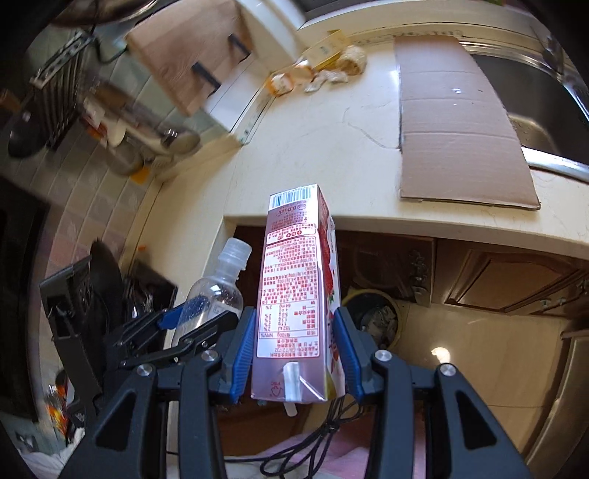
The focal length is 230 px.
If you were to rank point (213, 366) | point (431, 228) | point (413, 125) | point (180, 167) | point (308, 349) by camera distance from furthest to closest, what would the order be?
point (180, 167), point (413, 125), point (431, 228), point (308, 349), point (213, 366)

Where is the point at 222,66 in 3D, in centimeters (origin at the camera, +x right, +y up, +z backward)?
(-15.9, 40.1, -34.2)

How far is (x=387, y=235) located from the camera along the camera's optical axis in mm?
273

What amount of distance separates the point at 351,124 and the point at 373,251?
8.19 inches

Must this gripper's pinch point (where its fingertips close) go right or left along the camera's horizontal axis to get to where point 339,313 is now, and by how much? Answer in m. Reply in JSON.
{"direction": "right", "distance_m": 0.021}

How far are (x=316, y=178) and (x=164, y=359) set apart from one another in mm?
273

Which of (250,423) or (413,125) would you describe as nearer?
(413,125)

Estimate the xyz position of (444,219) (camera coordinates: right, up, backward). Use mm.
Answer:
(146, 33, -184)

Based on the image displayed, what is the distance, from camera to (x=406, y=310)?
2.647ft

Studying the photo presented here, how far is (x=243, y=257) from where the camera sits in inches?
8.33

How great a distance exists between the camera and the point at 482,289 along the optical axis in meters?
0.38

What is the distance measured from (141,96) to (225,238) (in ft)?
1.31

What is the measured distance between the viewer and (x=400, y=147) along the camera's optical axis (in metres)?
0.24

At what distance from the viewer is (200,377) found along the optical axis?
2.56 inches

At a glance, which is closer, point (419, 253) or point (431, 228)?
point (431, 228)

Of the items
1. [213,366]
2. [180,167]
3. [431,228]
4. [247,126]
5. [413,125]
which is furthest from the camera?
[180,167]

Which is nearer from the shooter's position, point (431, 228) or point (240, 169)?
point (431, 228)

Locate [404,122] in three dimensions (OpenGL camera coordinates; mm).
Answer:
(144, 173, -238)

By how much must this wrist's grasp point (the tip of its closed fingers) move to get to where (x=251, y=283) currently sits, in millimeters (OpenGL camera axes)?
(-100, -32, -371)

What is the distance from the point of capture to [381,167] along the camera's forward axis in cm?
24.5

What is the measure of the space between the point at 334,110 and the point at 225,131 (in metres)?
0.25

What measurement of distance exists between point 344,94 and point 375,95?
6.9 centimetres

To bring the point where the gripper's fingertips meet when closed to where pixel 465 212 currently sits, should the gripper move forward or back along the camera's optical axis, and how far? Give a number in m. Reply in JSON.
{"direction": "forward", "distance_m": 0.043}

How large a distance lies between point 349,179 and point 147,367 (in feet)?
0.89

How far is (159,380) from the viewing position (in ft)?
0.21

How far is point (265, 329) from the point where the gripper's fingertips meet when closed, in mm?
25

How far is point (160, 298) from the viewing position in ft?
1.41
